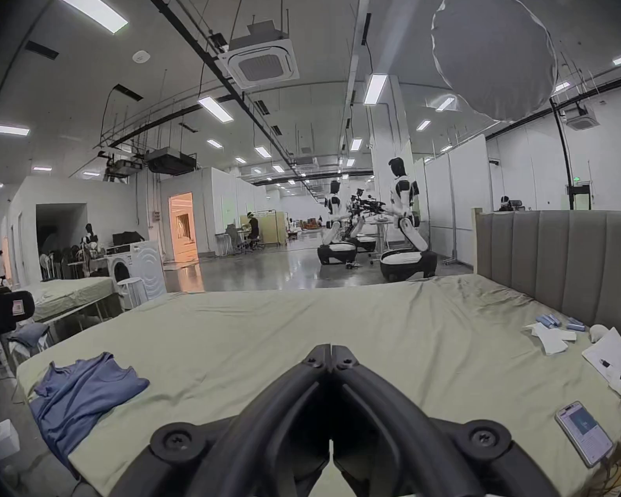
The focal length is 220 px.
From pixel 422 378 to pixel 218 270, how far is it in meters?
5.241

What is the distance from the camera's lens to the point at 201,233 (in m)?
7.188

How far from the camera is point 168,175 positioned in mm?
7181

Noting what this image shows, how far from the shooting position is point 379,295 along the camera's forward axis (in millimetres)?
950

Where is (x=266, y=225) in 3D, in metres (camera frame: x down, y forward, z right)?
(-0.840, 7.945, -1.587)

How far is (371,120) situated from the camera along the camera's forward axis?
5.710m

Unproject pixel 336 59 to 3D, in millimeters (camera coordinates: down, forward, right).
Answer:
(-4950, 4469, 558)

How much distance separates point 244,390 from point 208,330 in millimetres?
390

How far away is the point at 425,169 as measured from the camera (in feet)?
12.529

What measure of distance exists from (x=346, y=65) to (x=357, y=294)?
643.3 cm

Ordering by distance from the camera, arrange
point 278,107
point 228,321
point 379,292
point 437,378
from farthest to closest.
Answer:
point 278,107
point 379,292
point 228,321
point 437,378

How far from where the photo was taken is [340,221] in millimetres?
4038

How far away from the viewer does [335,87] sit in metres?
5.796

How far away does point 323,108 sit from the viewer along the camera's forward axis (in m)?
6.935

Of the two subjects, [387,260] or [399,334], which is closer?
[399,334]

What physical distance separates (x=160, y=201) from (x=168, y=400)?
8.702m

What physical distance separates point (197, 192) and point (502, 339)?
8.220 m

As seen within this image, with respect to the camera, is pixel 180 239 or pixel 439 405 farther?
pixel 180 239

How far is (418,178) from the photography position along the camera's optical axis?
13.929 feet

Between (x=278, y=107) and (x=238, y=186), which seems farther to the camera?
(x=238, y=186)

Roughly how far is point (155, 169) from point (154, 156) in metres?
0.655

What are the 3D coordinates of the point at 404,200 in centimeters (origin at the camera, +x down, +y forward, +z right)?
(-56.8, 239.3, 108.0)

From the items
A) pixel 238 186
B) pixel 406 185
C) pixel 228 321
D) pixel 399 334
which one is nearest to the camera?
pixel 399 334
